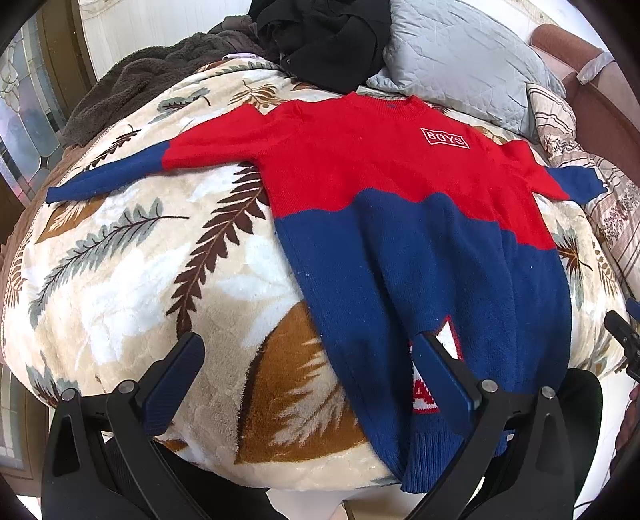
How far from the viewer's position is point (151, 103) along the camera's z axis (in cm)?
40.1

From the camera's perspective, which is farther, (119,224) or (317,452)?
(119,224)

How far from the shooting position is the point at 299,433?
129 millimetres

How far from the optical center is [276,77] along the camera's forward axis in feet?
1.534

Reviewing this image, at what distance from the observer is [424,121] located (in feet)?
1.093

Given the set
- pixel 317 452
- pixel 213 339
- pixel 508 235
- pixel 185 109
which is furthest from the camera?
pixel 185 109

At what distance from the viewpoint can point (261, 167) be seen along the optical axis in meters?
0.236

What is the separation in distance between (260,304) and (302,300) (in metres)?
0.030

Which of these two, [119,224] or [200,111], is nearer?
[119,224]

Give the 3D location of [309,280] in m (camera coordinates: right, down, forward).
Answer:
(0.001, 0.012, 0.166)

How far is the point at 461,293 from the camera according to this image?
0.136 m

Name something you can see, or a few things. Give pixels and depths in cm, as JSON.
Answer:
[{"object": "cream leaf-print blanket", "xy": [132, 280], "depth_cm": 17.3}]

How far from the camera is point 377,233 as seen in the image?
172 millimetres

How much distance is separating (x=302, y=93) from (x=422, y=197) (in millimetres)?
369

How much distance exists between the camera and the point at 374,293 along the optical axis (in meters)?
0.159

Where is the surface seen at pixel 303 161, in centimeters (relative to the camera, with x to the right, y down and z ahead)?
(-0.5, -10.1, 23.5)

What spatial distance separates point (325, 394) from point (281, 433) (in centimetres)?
3.9

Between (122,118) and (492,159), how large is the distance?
30.77 inches
